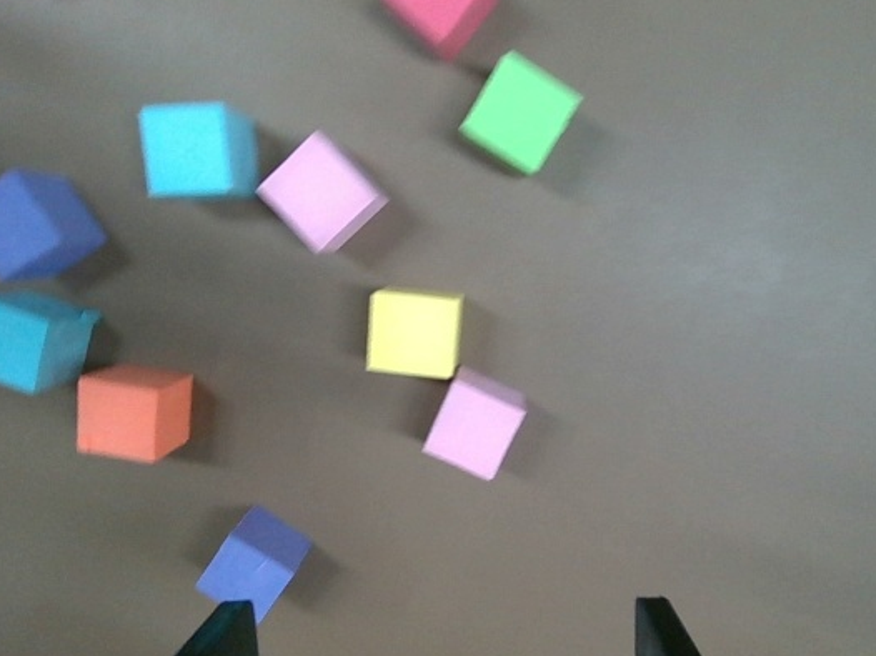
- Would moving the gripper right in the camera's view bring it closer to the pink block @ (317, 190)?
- no
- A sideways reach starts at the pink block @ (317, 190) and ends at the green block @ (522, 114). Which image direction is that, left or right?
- right
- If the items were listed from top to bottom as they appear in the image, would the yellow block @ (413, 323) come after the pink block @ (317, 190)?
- yes
